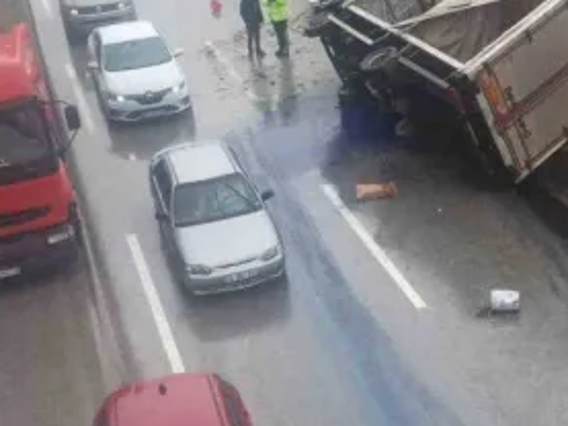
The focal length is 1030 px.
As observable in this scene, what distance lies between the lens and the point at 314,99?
21.1 m

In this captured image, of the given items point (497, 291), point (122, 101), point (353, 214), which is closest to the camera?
point (497, 291)

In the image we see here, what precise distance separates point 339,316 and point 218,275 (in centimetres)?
170

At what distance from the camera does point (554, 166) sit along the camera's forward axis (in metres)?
16.6

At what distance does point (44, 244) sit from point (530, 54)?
24.5ft

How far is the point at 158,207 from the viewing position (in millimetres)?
15340

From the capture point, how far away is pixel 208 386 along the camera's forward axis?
10.0 meters

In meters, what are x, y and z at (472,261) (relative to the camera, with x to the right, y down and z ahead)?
(2.70, 0.69, 14.57)

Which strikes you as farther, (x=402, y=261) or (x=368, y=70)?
(x=368, y=70)

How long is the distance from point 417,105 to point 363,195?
2069 millimetres

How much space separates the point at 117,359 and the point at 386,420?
371 cm

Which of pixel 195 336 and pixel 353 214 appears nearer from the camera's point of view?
pixel 195 336

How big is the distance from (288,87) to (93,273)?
26.0 feet

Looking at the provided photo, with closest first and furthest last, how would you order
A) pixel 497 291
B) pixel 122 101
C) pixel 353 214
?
pixel 497 291 → pixel 353 214 → pixel 122 101

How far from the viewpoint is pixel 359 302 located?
45.7ft

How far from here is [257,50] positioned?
2358 cm

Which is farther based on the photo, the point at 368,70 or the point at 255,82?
the point at 255,82

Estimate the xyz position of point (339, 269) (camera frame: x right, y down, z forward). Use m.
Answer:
(0.80, 0.81, 14.80)

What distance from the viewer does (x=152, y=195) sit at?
53.2 ft

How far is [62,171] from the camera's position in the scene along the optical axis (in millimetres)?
14386

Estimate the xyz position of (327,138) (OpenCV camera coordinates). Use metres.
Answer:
(0.81, -1.39, 19.26)

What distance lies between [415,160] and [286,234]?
3359 millimetres

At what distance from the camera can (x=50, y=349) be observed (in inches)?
540
